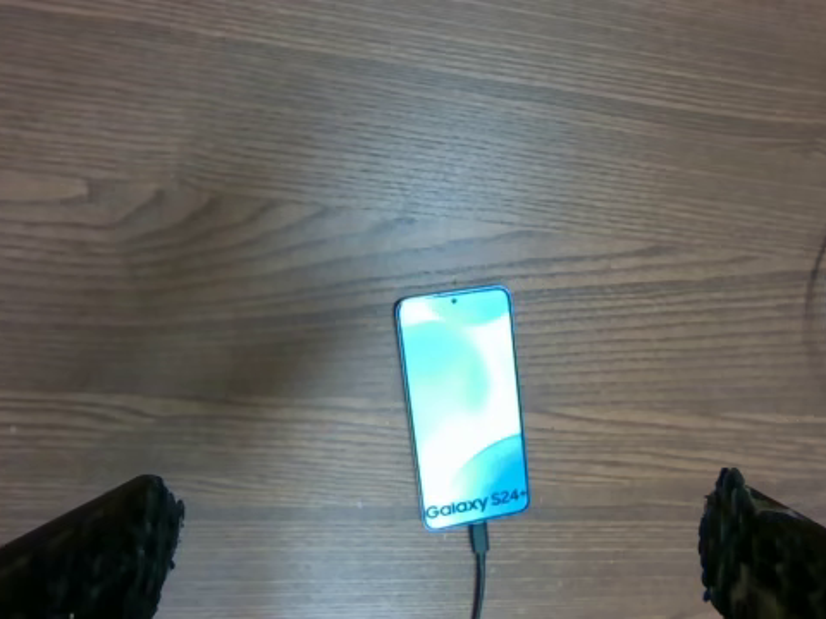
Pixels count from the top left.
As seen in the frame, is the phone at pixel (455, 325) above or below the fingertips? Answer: The phone at pixel (455, 325) appears above the fingertips in the frame.
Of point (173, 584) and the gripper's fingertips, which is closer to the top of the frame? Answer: The gripper's fingertips are closer to the top edge than point (173, 584).
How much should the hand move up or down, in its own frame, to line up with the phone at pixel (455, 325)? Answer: Shift 3.8 in down.
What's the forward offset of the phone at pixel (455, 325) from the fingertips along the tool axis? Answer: I'd say 9.8 in.
